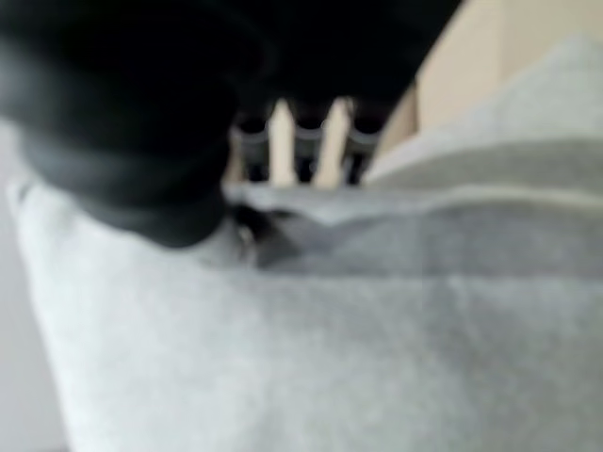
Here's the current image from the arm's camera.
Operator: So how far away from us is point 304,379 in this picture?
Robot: Point 304,379 sits 0.096 metres from the camera.
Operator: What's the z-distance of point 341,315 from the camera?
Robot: Point 341,315 sits 0.101 metres from the camera.
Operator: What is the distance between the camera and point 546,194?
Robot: Relative to the camera, point 546,194 sits at a depth of 0.108 metres.
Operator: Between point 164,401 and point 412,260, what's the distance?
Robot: Taking depth into account, point 164,401 and point 412,260 are 0.098 metres apart.
